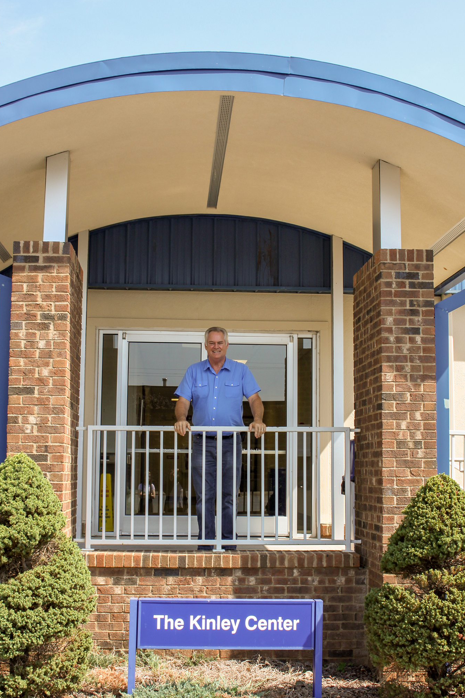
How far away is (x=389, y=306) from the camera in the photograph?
485 centimetres

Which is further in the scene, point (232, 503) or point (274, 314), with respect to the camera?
point (274, 314)

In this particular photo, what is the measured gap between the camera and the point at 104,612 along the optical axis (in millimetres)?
4801

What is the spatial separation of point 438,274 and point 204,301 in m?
2.38

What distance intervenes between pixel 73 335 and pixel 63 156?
1.30 meters

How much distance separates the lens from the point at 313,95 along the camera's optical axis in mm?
4524

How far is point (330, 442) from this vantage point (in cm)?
729

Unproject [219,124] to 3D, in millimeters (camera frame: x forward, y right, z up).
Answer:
(5056, -92, 1618)

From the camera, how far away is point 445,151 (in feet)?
15.8

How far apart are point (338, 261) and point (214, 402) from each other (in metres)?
2.47

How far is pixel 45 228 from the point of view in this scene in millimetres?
4925

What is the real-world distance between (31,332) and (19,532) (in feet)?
4.68

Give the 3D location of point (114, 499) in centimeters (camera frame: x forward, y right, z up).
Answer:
(652, -110, -140)

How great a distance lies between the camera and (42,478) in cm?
412

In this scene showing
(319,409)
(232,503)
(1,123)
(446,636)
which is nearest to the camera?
(446,636)

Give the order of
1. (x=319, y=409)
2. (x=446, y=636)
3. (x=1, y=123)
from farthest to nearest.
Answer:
(x=319, y=409) > (x=1, y=123) > (x=446, y=636)

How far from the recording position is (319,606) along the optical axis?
4073 millimetres

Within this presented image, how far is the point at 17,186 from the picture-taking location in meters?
5.43

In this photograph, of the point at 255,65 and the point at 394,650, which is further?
the point at 255,65

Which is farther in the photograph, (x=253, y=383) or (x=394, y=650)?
(x=253, y=383)

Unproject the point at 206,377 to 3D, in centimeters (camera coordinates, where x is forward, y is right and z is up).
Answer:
(552, -20, -23)

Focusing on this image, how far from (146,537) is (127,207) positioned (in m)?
3.17

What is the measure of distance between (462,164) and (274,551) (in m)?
3.02
